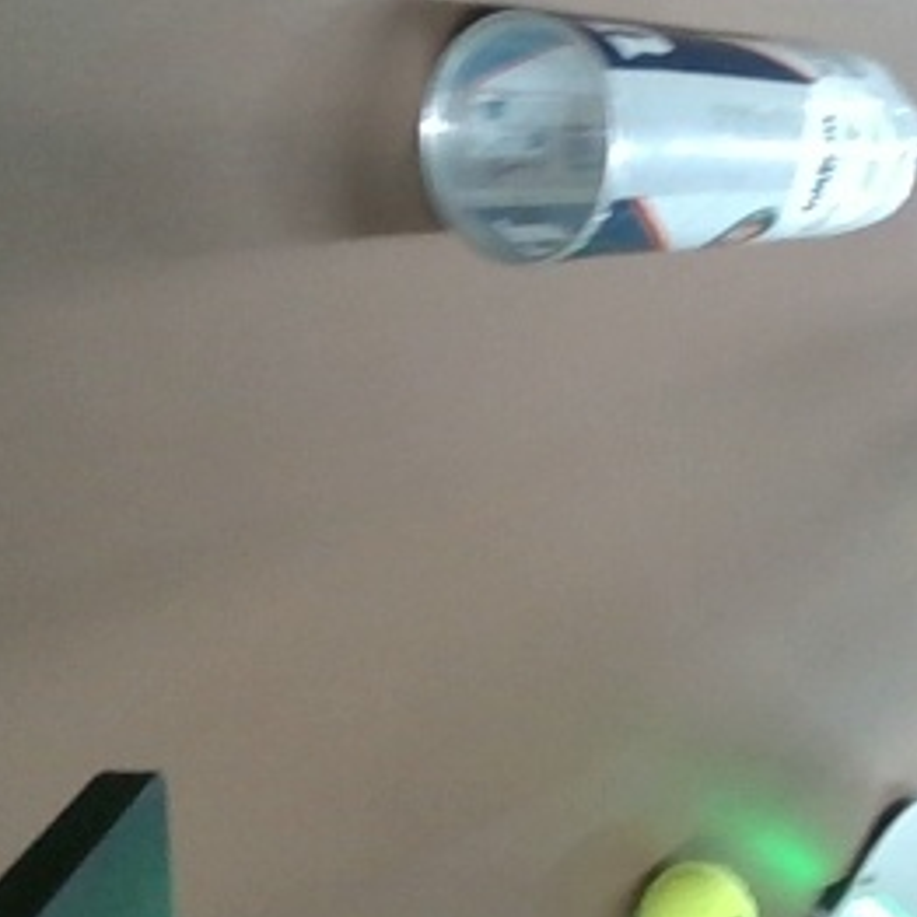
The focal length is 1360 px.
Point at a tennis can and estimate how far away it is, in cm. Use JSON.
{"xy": [663, 141], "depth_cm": 41.2}
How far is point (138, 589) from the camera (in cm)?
40.5
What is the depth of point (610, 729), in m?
0.672
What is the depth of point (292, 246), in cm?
40.3
